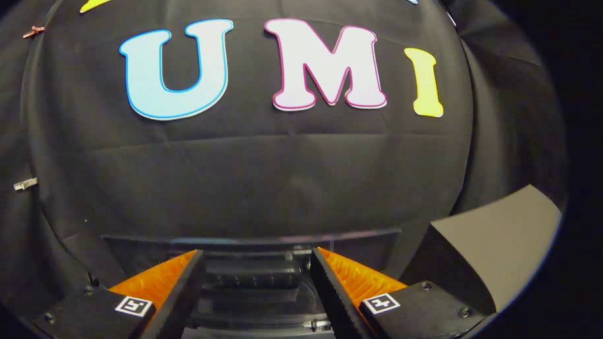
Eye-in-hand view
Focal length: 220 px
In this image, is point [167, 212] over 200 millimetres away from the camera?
Yes

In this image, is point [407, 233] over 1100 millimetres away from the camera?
No

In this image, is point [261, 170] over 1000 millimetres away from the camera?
No

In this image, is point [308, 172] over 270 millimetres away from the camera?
Yes

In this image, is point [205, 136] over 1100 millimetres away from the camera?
No

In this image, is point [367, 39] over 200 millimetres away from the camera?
Yes

